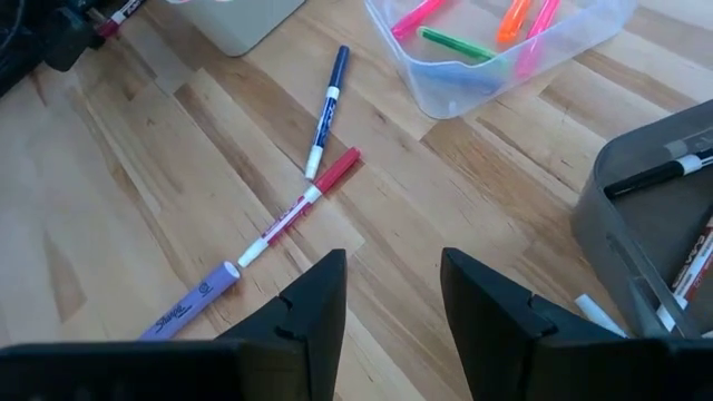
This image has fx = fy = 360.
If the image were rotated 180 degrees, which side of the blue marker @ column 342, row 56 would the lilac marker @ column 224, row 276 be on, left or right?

Right.

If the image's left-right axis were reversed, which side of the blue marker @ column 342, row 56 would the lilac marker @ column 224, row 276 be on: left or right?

Right.

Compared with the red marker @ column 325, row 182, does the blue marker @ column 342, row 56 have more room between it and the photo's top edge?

No.

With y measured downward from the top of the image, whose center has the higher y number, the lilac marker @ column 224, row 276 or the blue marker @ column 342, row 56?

The lilac marker.

